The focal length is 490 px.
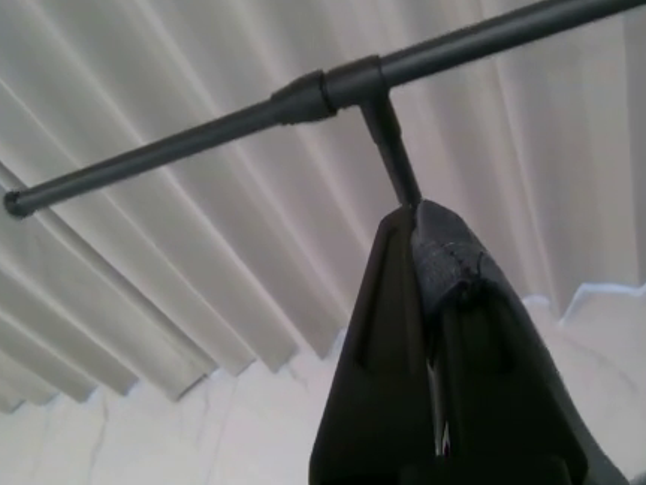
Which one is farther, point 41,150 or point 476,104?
point 41,150

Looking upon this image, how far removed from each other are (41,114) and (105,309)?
2.246 ft

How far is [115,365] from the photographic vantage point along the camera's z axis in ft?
6.21

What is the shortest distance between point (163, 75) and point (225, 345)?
0.94 meters

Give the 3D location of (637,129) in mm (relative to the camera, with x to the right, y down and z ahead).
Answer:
(694, -249, 993)

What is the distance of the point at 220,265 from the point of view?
4.855ft

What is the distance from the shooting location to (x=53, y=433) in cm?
199.7

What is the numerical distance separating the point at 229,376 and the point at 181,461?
30.7 cm

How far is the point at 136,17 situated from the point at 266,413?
3.928ft

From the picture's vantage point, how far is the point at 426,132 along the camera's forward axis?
3.546 ft

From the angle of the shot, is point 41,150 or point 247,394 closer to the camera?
point 41,150

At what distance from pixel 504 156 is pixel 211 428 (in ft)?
4.18

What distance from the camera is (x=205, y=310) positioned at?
5.230 ft

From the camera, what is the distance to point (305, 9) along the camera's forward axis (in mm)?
924

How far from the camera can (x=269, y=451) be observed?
4.938 ft

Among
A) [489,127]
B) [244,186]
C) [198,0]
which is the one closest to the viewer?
[198,0]

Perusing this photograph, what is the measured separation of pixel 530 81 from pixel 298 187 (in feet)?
2.00

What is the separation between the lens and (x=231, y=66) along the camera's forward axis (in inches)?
40.61

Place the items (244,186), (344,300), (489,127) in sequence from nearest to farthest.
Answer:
(489,127) → (244,186) → (344,300)

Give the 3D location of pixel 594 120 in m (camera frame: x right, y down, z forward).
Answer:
(0.604, -0.271, 1.013)

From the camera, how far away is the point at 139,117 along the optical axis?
114.2 cm

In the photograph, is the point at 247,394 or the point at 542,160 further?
the point at 247,394

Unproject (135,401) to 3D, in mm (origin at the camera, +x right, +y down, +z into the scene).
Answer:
(-700, 603, 1912)
